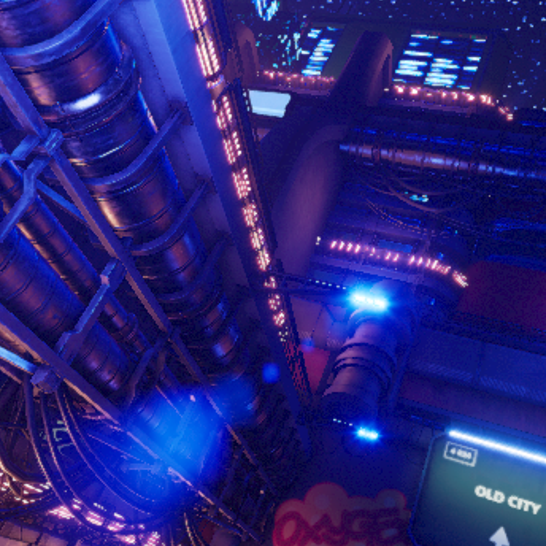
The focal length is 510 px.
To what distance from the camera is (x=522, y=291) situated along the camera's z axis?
133 feet

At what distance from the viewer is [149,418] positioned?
11.4 metres

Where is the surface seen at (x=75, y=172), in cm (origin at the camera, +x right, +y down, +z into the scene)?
(-283, -138, 778)

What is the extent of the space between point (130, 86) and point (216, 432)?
32.3ft

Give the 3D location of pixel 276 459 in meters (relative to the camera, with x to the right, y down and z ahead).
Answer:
(0.17, 7.65, 19.81)

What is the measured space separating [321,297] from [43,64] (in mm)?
26880

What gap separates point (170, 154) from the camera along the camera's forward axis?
1001cm

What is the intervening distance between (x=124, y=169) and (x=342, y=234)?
39.6 m

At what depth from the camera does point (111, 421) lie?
32.8 feet

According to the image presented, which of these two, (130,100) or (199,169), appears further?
(199,169)

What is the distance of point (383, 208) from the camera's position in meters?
47.3

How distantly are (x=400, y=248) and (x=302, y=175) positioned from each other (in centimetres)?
1194

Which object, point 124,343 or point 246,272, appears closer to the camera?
point 124,343

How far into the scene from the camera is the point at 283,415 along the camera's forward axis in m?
19.0

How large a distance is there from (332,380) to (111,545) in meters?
12.3

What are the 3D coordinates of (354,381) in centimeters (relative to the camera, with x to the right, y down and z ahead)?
(374, 499, 2243)

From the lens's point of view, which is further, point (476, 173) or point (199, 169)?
point (476, 173)

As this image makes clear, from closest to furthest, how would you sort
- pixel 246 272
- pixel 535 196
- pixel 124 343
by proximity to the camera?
pixel 124 343
pixel 246 272
pixel 535 196

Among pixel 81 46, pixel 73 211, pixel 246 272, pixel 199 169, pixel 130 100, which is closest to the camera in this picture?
pixel 81 46

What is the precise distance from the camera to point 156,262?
990 cm

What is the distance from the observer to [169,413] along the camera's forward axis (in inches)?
483

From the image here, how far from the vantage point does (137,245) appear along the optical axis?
931 cm

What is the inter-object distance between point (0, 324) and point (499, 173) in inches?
1652
